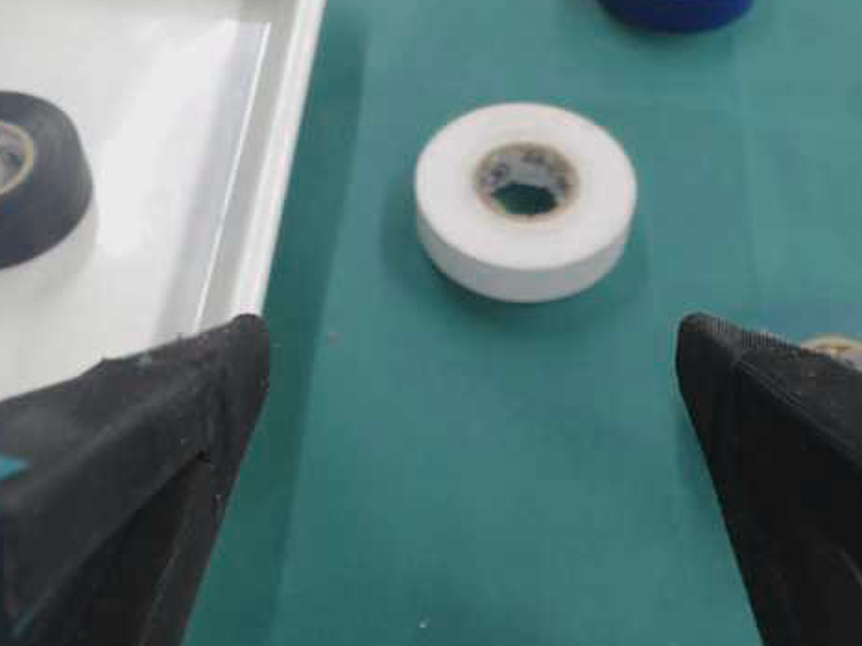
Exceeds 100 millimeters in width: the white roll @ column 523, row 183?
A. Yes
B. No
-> B.
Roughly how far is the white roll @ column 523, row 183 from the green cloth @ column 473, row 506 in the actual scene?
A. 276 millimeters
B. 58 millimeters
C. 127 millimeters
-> C.
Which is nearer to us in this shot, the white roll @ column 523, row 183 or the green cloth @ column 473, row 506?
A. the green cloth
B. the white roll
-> A.
